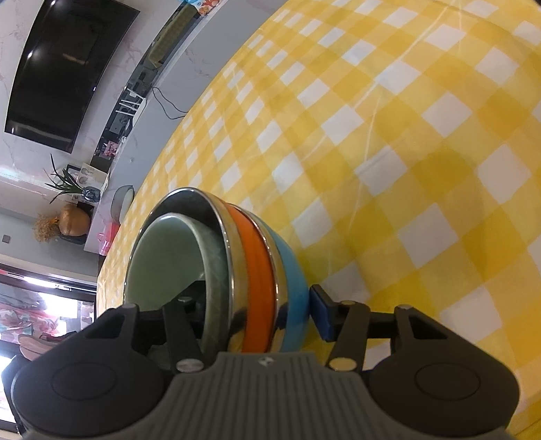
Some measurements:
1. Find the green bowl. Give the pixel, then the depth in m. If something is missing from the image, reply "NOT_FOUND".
(166, 258), 0.161 metres
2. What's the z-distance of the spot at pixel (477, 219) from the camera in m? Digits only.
0.112
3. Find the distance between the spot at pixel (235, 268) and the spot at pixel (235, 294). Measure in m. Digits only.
0.010
